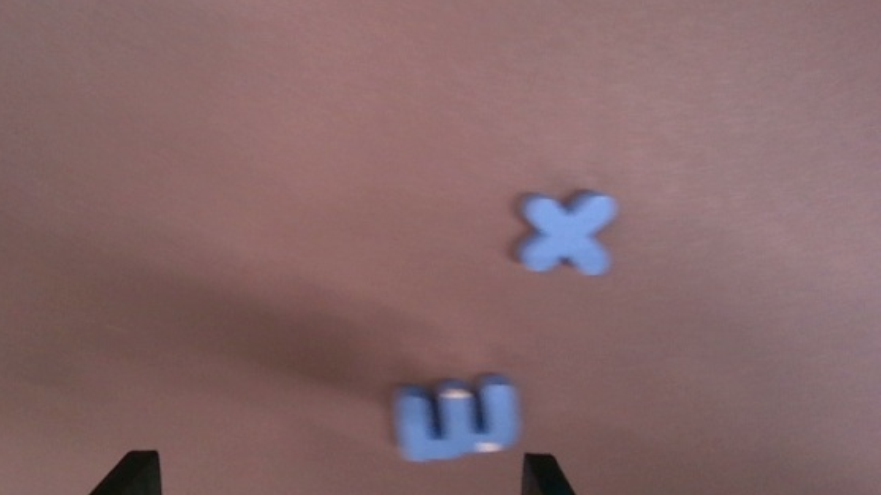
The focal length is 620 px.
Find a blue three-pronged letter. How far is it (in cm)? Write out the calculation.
Pixel: (457, 416)
Edges: (394, 427), (518, 410)
Size in the image = sqrt((518 - 394)^2 + (427 - 410)^2) = 125 px
True size ≈ 3.9 cm
Depth = focal length * true size / size in the image = 620 * 3.9 / 125 = 19.3 cm
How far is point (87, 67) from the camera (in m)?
0.171
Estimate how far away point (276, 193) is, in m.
0.181
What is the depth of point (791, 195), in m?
0.183
